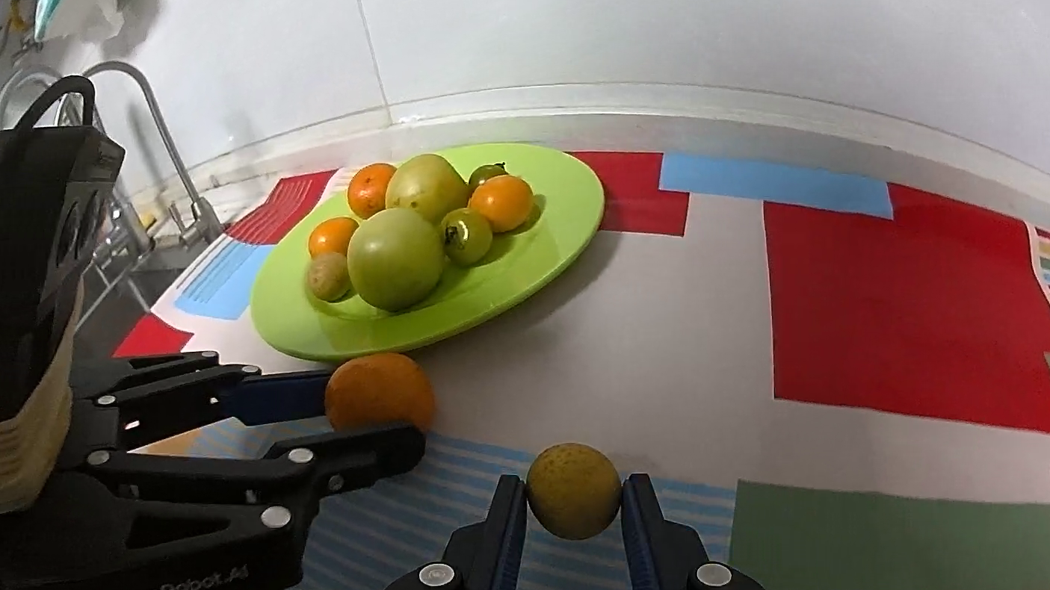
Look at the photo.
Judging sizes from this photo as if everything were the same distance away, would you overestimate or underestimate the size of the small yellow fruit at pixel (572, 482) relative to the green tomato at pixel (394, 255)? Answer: Overestimate
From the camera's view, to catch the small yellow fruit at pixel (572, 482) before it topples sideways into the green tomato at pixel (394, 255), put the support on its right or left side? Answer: Left
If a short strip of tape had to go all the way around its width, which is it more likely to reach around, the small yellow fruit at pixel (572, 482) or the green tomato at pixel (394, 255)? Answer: The small yellow fruit
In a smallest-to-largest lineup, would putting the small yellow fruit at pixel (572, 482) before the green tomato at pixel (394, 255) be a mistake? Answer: No
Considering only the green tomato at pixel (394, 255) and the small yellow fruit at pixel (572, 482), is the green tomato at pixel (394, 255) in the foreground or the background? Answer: The background
